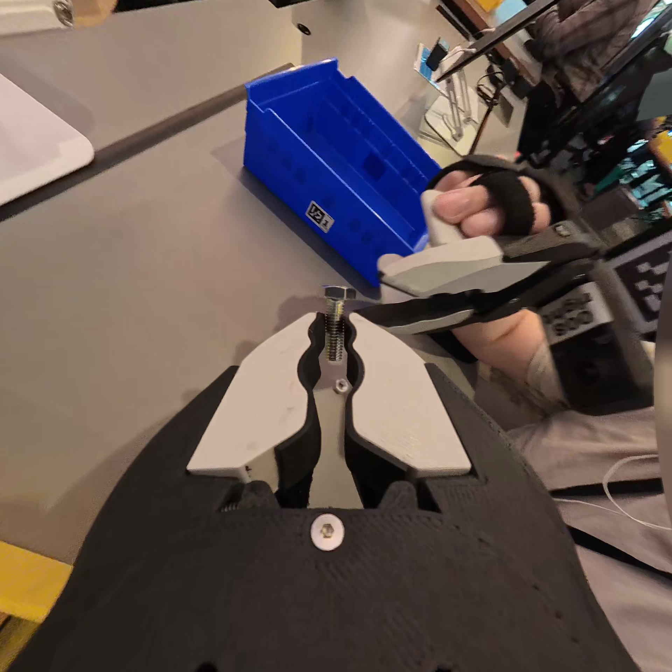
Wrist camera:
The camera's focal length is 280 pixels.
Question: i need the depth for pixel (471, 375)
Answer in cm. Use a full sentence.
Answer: The depth of pixel (471, 375) is 48.1 centimetres.

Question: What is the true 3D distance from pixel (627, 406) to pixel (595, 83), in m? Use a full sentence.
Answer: A straight line from pixel (627, 406) to pixel (595, 83) would be 2.149 metres long.

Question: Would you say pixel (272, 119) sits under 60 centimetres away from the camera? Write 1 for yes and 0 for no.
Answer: 1

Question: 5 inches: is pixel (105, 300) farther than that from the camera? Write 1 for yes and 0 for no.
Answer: 1

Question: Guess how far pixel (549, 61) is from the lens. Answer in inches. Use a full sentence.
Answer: The distance from the camera to pixel (549, 61) is 58.9 inches.

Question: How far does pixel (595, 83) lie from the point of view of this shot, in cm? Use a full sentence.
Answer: Relative to the camera, pixel (595, 83) sits at a depth of 142.1 centimetres.

